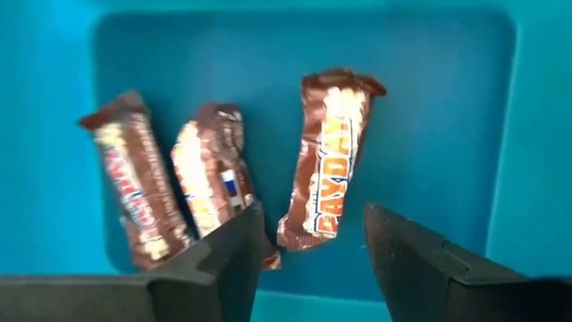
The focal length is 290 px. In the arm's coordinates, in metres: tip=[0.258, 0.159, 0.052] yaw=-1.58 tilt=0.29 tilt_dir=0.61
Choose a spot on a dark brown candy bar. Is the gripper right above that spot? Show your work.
Dark brown candy bar: at (211, 171)
Where the gripper would land: (319, 199)
Offset right in the picture: about -0.052 m
Offset up in the picture: about 0.013 m
Picture right, in the arm's axes = (cos(yaw), sin(yaw)) = (cos(-1.58), sin(-1.58)) = (-0.009, -1.000)
Picture up, in the arm's axes = (-sin(yaw), cos(yaw)) = (1.000, -0.009)
Move = offset right * picture right + offset up * picture up = -0.052 * (-0.009, -1.000) + 0.013 * (1.000, -0.009) = (0.013, 0.052) m
Target = tip + move = (0.258, 0.159) + (0.013, 0.052) = (0.271, 0.211) m
Distance to move = sqrt(0.013^2 + 0.052^2) = 0.054 m
Lined up (within 0.02 m)? 0.054 >= 0.02, so no
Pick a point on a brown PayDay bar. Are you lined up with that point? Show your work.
Brown PayDay bar: at (340, 92)
Where the gripper would land: (319, 199)
Offset right in the picture: about 0.010 m
Offset up in the picture: about 0.048 m
Picture right, in the arm's axes = (cos(yaw), sin(yaw)) = (cos(-1.58), sin(-1.58)) = (-0.009, -1.000)
Picture up, in the arm's axes = (-sin(yaw), cos(yaw)) = (1.000, -0.009)
Move = offset right * picture right + offset up * picture up = 0.010 * (-0.009, -1.000) + 0.048 * (1.000, -0.009) = (0.048, -0.010) m
Target = tip + move = (0.258, 0.159) + (0.048, -0.010) = (0.306, 0.149) m
Distance to move = sqrt(0.048^2 + (-0.010)^2) = 0.049 m
Lined up (within 0.02 m)? 0.049 >= 0.02, so no
